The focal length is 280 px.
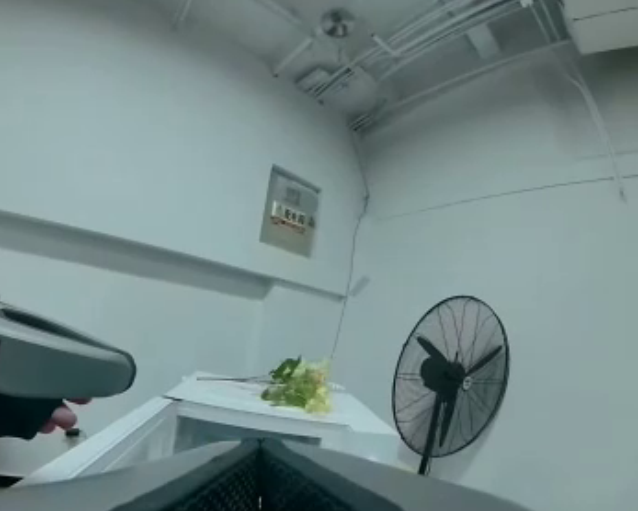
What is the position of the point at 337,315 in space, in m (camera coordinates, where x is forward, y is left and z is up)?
(2.163, -0.152, -0.464)

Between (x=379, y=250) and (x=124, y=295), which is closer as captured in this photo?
(x=124, y=295)

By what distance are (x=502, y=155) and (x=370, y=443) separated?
195.0 cm

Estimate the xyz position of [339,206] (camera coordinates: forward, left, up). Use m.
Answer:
(2.267, -0.164, 0.390)

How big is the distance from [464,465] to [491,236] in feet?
4.413

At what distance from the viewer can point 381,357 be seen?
1.883 meters

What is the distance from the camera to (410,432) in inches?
47.56

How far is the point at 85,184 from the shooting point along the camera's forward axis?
102.4cm

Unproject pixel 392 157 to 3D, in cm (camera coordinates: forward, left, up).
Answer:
(236.3, -62.7, 83.0)

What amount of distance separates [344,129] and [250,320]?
184.8 centimetres

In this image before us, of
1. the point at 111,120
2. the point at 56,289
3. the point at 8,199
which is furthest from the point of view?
the point at 111,120

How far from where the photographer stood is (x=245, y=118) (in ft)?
5.711

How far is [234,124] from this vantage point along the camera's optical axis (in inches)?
65.81

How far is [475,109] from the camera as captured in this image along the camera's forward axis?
1898mm

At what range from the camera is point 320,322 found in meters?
2.048

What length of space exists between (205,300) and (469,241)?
1.681 m

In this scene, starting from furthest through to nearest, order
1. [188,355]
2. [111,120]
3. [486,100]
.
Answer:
[486,100] → [188,355] → [111,120]

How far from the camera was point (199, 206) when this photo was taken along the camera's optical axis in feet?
4.736

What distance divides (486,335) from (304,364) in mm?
1160

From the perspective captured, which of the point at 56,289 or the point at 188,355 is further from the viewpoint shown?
the point at 188,355

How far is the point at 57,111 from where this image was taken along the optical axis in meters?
0.940

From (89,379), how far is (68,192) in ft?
4.515

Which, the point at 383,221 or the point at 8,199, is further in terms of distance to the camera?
the point at 383,221
